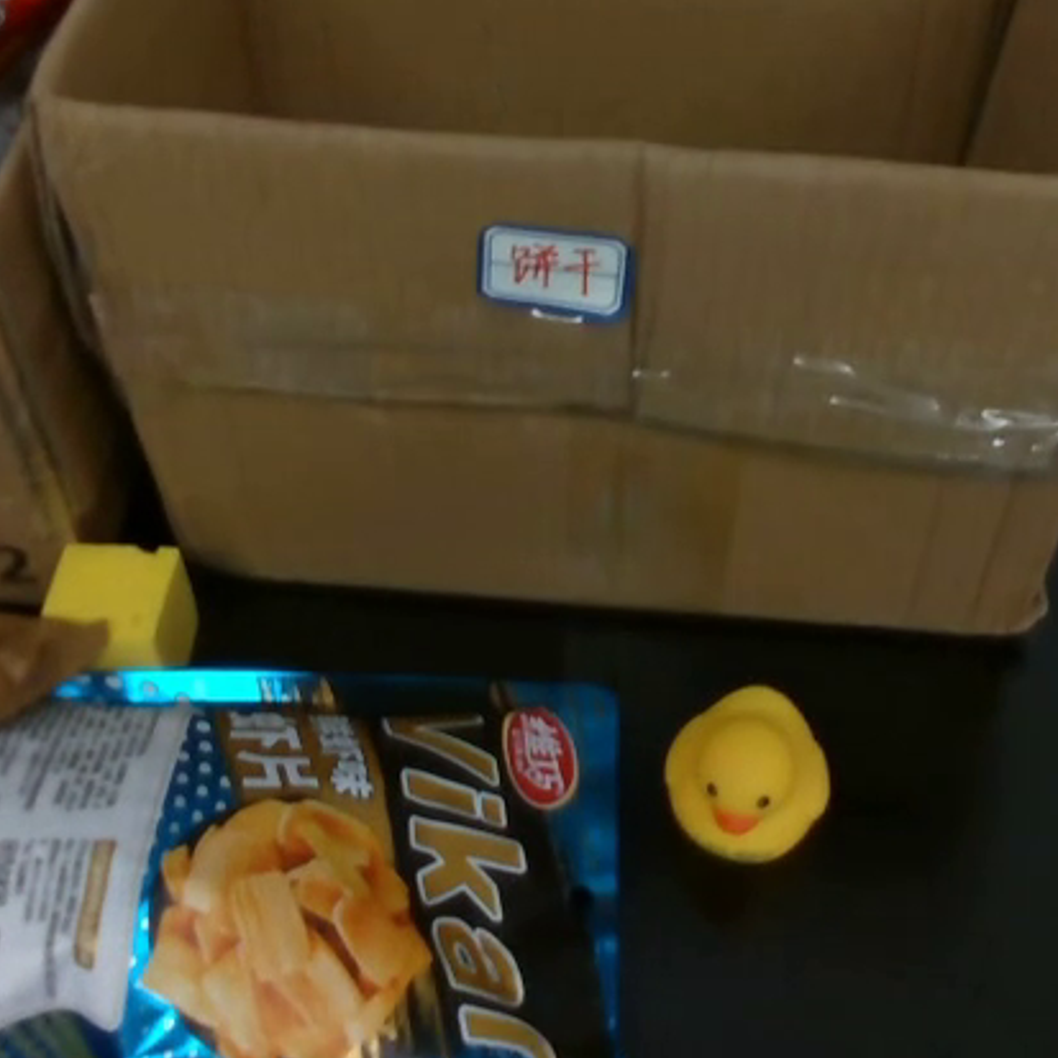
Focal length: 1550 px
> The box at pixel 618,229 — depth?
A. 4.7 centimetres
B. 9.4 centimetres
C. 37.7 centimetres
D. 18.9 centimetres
C
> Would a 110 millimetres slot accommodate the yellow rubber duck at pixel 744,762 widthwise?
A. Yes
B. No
A
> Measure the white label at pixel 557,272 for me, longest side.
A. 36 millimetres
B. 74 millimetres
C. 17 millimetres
A
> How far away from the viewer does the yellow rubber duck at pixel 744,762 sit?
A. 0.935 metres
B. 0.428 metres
B
